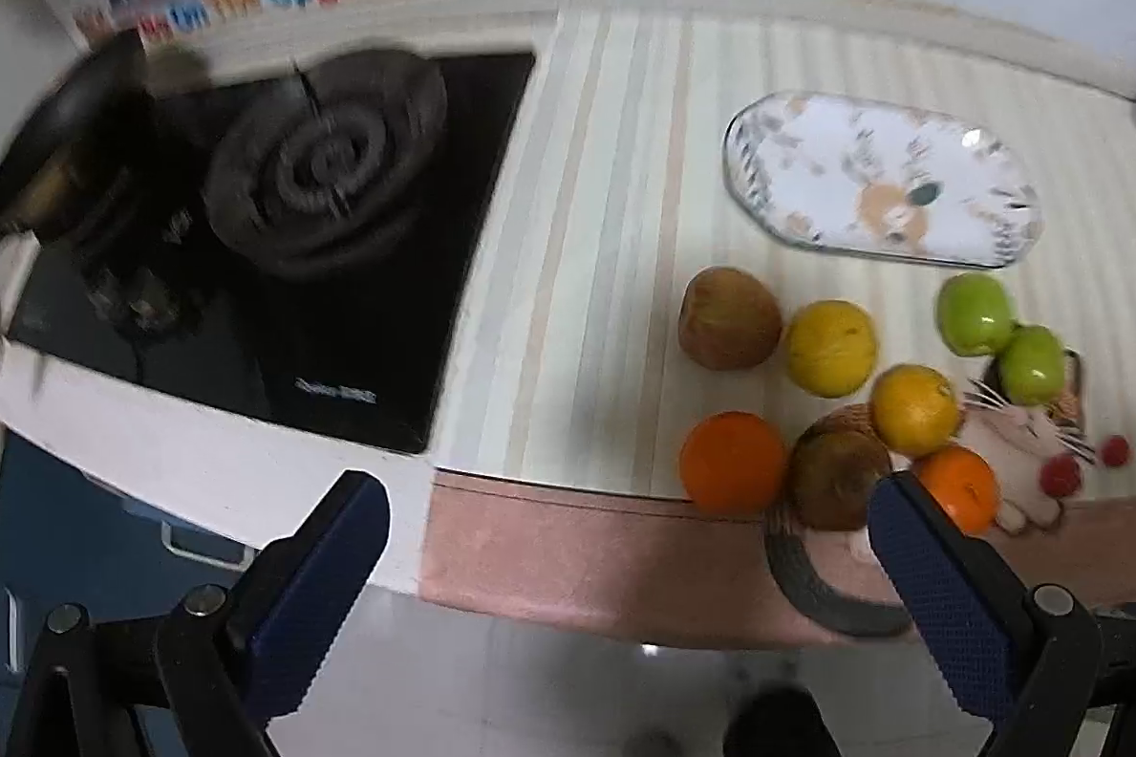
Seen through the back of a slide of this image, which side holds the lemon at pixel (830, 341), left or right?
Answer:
left
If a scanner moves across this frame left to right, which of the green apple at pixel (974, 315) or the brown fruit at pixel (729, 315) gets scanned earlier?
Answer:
the brown fruit
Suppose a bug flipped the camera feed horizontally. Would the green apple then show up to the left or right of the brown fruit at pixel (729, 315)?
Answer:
left
